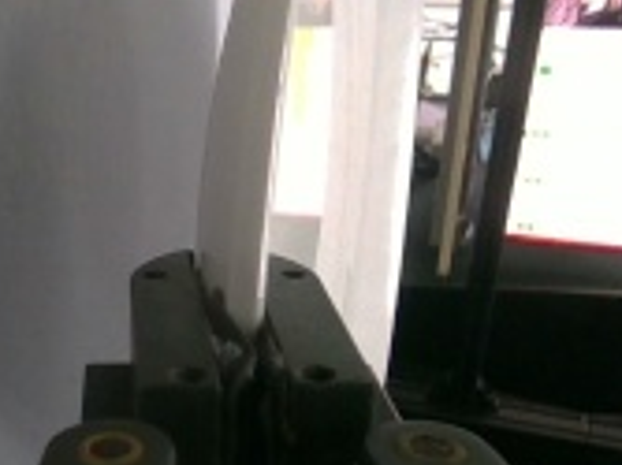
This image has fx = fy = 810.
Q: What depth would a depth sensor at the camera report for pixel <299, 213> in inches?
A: 7.9
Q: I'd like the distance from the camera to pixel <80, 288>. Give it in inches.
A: 6.8
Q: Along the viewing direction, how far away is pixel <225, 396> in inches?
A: 3.2
